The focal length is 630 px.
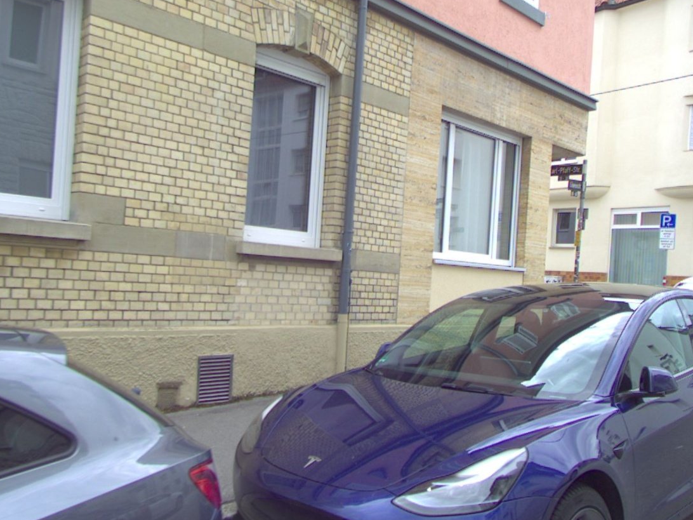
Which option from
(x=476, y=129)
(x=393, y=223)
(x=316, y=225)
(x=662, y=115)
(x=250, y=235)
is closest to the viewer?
(x=250, y=235)

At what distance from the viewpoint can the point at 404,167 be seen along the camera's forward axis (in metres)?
7.82

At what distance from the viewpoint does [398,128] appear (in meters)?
7.71

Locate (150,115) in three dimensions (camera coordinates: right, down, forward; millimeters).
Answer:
(-1716, -1209, 5405)

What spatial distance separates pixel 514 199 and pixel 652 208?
1431 cm

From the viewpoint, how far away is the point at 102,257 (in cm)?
517

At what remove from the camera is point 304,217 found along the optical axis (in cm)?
717

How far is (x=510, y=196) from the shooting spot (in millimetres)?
10119

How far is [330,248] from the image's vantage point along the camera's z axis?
6.84 m

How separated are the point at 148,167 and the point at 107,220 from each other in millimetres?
604

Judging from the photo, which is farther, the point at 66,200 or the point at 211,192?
the point at 211,192

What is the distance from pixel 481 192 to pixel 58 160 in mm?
6306

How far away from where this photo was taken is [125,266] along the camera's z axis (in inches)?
209

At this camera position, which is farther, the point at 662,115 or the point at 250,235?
the point at 662,115

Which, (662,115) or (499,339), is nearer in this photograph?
(499,339)

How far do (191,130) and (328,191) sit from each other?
74.5 inches

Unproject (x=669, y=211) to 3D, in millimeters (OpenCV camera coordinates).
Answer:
(9740, -1425, 19867)

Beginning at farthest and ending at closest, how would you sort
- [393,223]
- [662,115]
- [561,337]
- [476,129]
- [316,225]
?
1. [662,115]
2. [476,129]
3. [393,223]
4. [316,225]
5. [561,337]

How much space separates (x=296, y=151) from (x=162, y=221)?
2.03 meters

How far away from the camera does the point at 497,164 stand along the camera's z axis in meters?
9.61

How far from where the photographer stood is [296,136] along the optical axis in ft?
23.1

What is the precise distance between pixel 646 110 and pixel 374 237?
60.1 feet

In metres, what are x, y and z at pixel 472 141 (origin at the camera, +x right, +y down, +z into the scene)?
(1.82, -1.66, 9.36)
